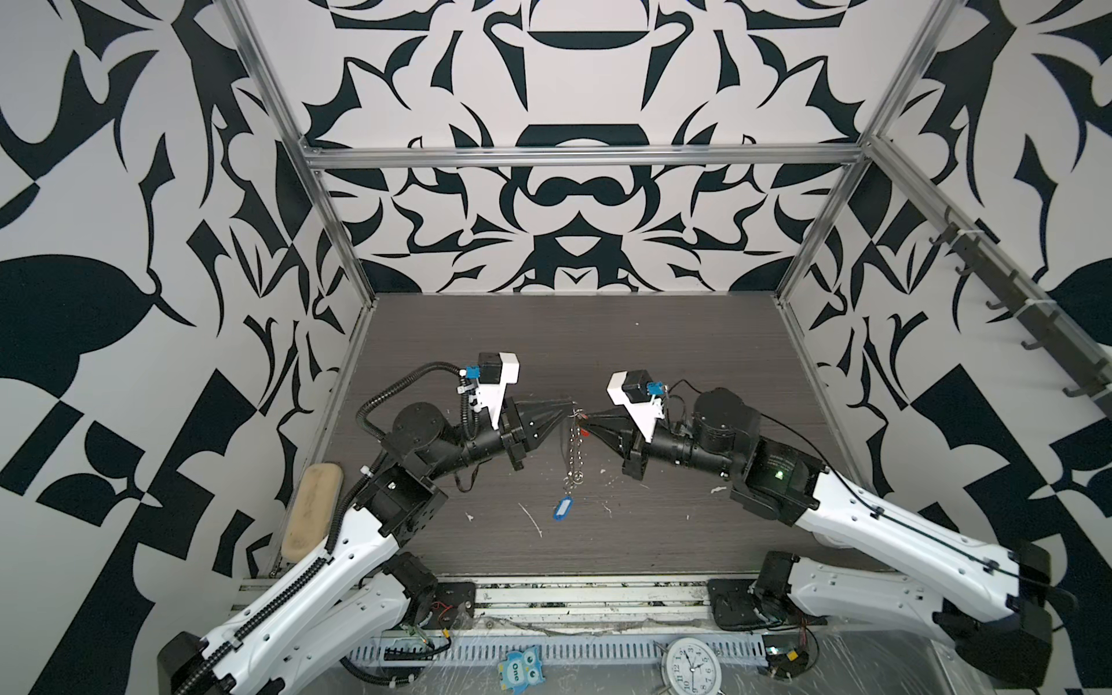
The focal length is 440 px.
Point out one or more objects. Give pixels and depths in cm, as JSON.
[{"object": "green circuit board", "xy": [787, 654], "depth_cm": 71.2}, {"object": "black corrugated cable hose", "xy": [384, 394], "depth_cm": 42.8}, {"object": "blue owl toy", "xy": [519, 671], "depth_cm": 67.6}, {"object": "white slotted cable duct", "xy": [453, 651], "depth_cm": 71.2}, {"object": "white analog clock", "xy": [690, 666], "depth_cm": 66.7}]
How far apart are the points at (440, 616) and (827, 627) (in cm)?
63.9
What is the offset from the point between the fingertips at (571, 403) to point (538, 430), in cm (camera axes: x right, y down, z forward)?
-4.5, 3.5, -0.1
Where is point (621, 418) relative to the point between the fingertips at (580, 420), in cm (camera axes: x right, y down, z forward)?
5.1, -1.2, -4.6
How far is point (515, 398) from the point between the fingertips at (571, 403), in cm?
7.6
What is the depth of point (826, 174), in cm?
100.4
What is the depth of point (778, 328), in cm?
120.5
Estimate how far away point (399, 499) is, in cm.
51.8
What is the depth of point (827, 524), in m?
0.47
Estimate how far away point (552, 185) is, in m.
1.03
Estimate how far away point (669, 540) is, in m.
0.82
